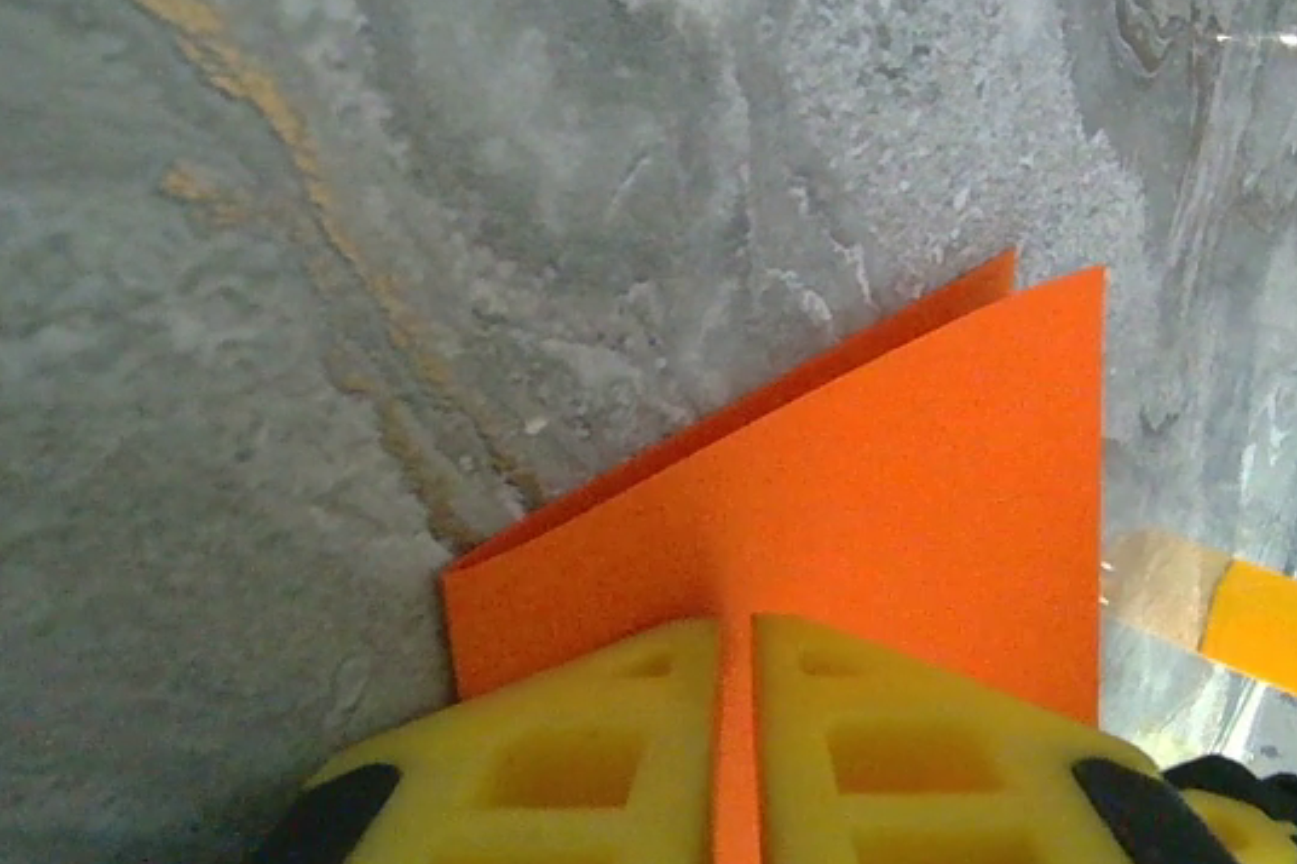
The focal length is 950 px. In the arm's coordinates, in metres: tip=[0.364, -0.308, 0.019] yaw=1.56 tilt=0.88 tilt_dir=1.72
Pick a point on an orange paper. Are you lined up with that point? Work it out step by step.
Orange paper: pixel (901, 492)
Where the gripper would land if lowered vertically: (686, 644)
Error right in the image ~ 0.035 m
Error up in the image ~ 0.004 m
Image right, in the arm's axes = (cos(yaw), sin(yaw)) = (cos(1.56), sin(1.56)) = (0.011, 1.000)
Image up, in the arm's axes = (-sin(yaw), cos(yaw)) = (-1.000, 0.011)
Move = error right * image right + error up * image up = 0.035 * (0.011, 1.000) + 0.004 * (-1.000, 0.011) = (-0.004, 0.035) m
Goal = tip + move = (0.364, -0.308) + (-0.004, 0.035) = (0.360, -0.273) m
Length of the move = sqrt((-0.004)**2 + 0.035**2) = 0.035 m
Lined up (within 0.02 m)? 0.035 >= 0.02, so no
